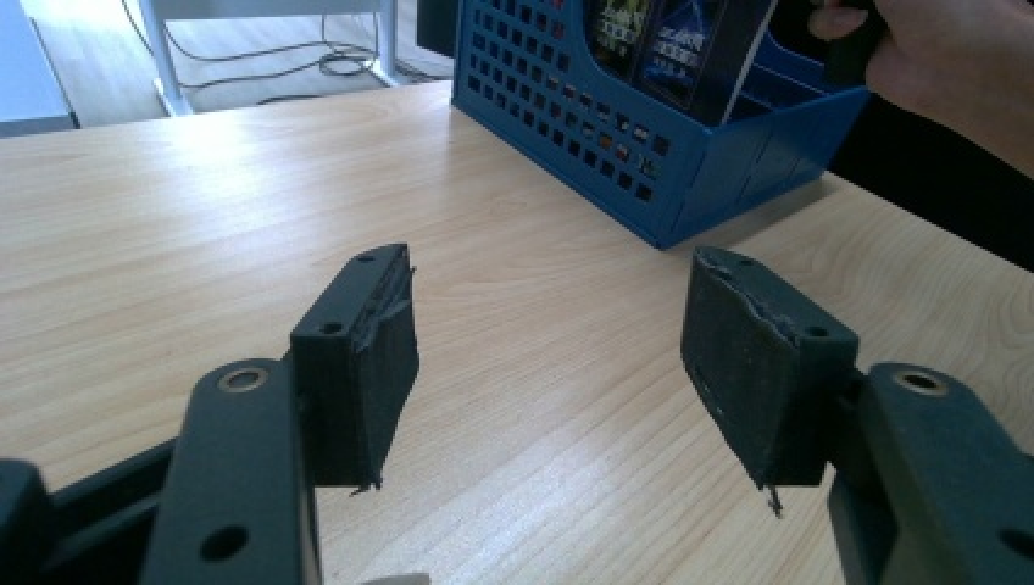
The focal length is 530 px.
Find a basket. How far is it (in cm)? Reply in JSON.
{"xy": [574, 110], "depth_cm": 38.6}
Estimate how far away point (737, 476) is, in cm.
23.9
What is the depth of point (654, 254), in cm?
36.2
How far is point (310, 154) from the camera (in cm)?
38.6
